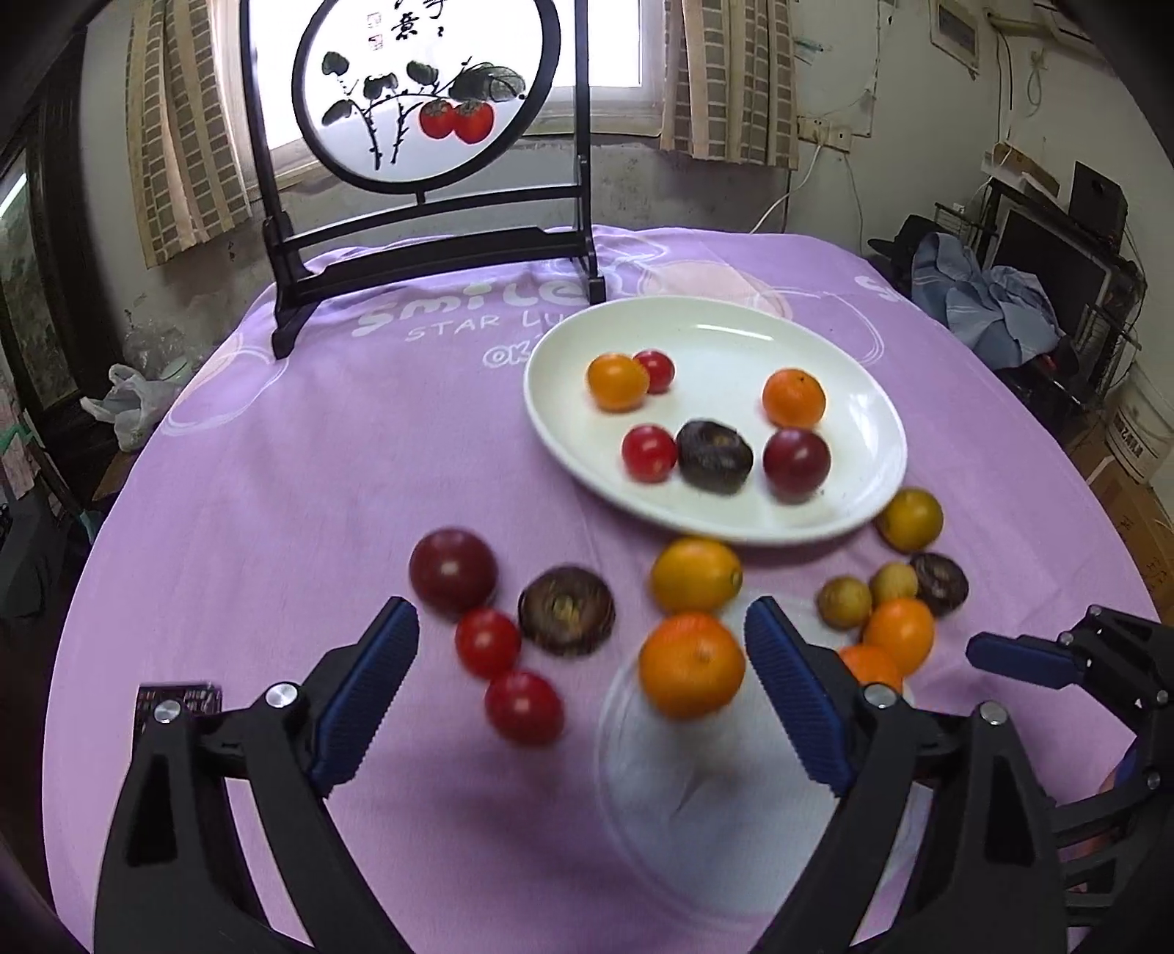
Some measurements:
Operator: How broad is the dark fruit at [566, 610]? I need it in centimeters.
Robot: 4.2 centimeters
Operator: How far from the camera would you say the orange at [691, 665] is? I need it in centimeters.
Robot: 15.4 centimeters
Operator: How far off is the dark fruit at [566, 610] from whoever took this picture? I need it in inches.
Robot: 7.3 inches
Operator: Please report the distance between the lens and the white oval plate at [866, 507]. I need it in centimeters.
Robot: 20.2 centimeters
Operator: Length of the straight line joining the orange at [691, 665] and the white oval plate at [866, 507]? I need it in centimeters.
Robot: 13.0 centimeters
